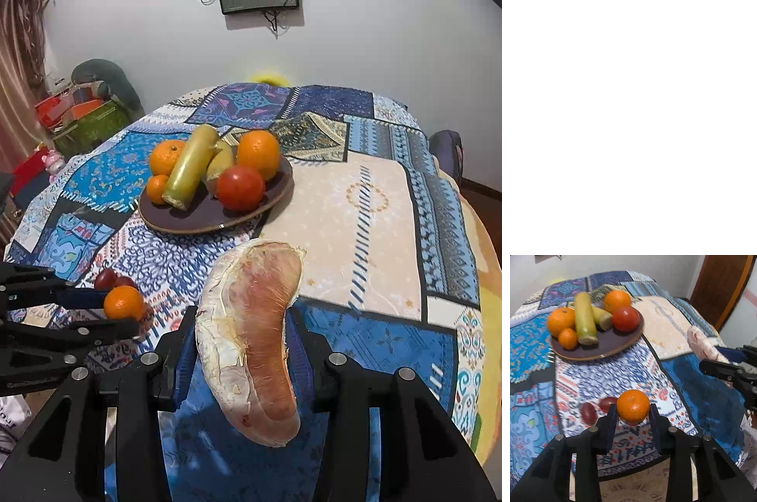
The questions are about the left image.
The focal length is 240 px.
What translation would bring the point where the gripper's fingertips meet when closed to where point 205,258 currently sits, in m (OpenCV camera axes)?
(-0.038, -0.033, 0.093)

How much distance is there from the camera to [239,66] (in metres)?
1.042

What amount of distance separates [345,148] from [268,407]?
1.315ft

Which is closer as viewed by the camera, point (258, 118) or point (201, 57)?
point (258, 118)

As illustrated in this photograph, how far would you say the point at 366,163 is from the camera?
0.298m

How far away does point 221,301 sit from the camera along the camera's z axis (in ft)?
0.340

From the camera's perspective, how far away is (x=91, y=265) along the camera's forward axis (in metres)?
0.231

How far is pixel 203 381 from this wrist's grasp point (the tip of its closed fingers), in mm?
62

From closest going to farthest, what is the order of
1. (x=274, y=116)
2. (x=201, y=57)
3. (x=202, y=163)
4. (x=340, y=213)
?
(x=340, y=213), (x=202, y=163), (x=274, y=116), (x=201, y=57)

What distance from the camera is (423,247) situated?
0.204m

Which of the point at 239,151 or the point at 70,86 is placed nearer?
the point at 239,151

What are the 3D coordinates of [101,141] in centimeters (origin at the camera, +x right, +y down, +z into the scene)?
(-79.6, -59.7, 100.2)

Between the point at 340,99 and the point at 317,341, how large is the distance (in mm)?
546

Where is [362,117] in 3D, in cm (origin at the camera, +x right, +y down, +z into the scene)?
(24.0, -28.3, 40.8)

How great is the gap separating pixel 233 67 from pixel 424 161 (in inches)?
47.56

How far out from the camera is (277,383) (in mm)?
91

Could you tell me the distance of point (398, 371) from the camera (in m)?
0.066

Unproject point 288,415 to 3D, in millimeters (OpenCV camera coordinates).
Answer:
(17, 72, 86)

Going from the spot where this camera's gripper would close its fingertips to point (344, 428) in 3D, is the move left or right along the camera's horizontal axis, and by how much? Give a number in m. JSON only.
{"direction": "right", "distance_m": 0.030}

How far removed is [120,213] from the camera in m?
0.283

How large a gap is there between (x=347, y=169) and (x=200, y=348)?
0.957 feet

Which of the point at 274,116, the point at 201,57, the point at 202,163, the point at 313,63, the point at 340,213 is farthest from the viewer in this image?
the point at 201,57

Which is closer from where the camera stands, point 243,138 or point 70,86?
point 243,138

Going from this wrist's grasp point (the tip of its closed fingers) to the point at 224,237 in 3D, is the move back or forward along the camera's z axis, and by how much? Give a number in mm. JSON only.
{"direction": "forward", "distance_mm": 104}

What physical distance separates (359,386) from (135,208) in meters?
0.309

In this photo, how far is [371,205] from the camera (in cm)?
24.4

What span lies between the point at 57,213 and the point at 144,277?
286 mm
